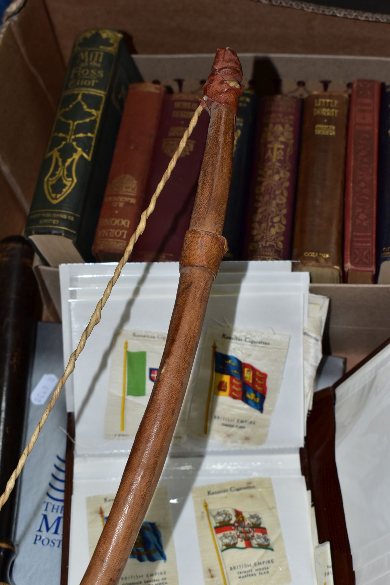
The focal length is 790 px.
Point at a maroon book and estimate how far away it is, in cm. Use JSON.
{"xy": [361, 183], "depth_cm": 55.1}
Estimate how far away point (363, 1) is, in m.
0.585
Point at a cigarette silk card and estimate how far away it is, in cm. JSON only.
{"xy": [237, 385], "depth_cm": 52.4}
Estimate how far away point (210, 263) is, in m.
0.393
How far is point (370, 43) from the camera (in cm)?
60.9
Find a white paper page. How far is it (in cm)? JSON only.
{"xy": [217, 288], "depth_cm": 52.3}
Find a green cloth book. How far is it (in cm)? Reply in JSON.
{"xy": [81, 147], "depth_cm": 55.6}
